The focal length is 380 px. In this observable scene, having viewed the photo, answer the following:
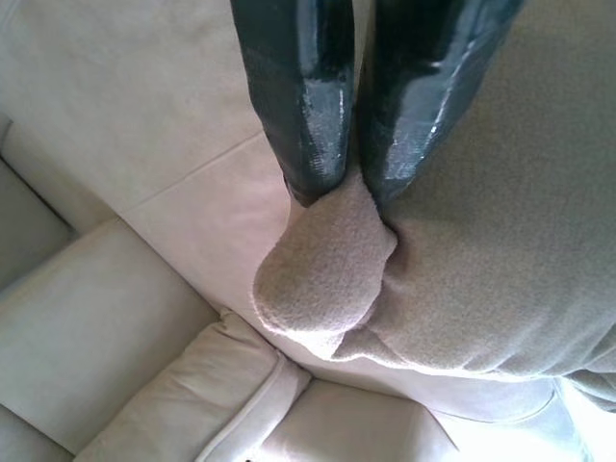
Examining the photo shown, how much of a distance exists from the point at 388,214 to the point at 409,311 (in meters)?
0.03

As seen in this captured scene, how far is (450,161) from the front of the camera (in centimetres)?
9.6

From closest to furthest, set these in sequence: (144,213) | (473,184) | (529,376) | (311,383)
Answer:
(473,184)
(529,376)
(144,213)
(311,383)

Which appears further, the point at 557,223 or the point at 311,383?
the point at 311,383

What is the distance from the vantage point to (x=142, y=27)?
395 millimetres

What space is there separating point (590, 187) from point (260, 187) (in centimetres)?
40.6

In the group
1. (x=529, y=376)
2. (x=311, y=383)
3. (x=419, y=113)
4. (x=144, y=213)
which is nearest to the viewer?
(x=419, y=113)

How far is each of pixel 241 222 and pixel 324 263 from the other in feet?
1.62

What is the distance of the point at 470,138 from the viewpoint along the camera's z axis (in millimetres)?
96

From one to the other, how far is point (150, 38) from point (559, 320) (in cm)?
43.8

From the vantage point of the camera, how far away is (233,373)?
79.6 cm

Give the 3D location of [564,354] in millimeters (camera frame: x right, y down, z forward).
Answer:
(87, 41, 128)

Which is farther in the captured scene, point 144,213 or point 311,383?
point 311,383

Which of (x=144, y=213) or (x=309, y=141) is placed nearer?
(x=309, y=141)

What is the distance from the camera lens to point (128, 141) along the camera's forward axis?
0.56 meters

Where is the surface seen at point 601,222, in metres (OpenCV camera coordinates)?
(0.077, -0.003, 0.100)

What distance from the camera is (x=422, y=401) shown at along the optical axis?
2.319ft

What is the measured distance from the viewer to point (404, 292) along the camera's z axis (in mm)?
104

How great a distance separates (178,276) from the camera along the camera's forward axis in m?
0.87

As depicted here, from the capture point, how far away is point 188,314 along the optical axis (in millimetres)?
879

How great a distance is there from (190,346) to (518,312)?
32.00 inches

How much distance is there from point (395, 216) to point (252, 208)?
43.2 centimetres

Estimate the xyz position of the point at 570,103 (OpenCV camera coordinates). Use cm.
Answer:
(6.7, -3.3, 9.8)
